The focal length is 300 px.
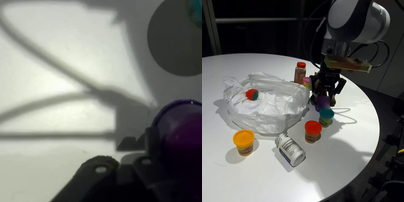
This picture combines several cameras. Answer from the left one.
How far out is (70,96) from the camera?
0.668 ft

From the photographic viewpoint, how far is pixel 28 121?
20.9cm

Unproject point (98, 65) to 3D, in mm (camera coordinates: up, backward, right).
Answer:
(23, -199, -1)

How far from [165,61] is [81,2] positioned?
0.064 metres

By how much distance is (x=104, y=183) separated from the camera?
110 millimetres

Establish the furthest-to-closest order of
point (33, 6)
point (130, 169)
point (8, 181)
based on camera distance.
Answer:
point (8, 181) → point (33, 6) → point (130, 169)

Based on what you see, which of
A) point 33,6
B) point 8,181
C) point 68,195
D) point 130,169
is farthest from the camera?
point 8,181

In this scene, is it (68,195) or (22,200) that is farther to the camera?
(22,200)

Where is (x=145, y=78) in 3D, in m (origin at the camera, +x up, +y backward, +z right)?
(0.015, -0.198, 0.030)

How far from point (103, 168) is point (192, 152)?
0.049 meters

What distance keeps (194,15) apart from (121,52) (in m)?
0.053

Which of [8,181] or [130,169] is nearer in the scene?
[130,169]

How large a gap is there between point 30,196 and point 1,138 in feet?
0.149

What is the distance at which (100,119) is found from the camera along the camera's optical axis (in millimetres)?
205

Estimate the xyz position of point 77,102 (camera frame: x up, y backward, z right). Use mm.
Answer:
(-1, -204, -15)

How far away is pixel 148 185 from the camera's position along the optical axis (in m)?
0.101

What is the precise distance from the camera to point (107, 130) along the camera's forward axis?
0.206 metres

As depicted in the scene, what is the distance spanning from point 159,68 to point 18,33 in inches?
3.62

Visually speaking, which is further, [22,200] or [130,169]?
[22,200]

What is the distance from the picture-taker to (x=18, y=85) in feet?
0.672

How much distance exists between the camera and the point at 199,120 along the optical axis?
0.142 metres

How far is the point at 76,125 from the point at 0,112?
5.0 cm

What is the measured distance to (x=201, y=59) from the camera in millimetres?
193
